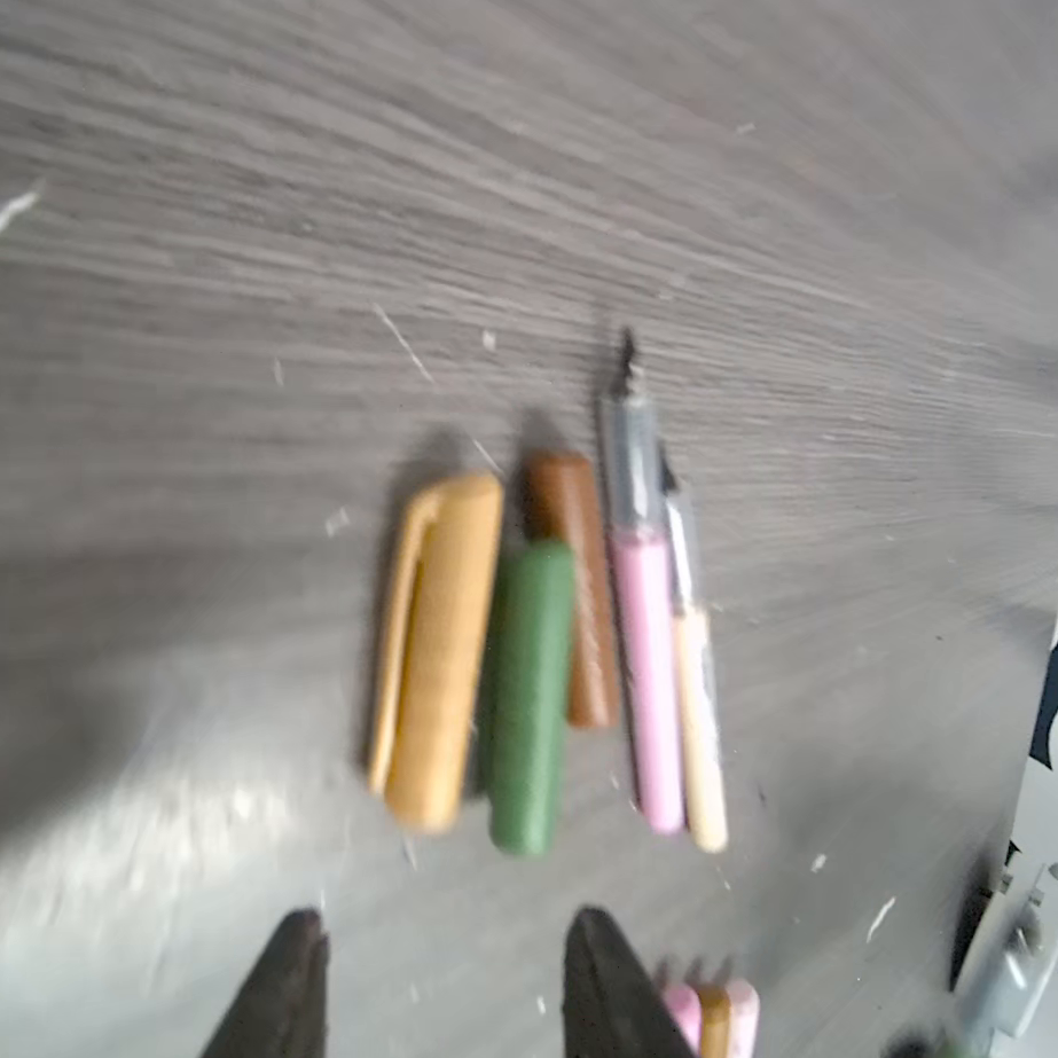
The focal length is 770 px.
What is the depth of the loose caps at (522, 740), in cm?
14.5
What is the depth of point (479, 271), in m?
0.14
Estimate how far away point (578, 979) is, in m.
0.09
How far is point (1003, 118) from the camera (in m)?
0.30
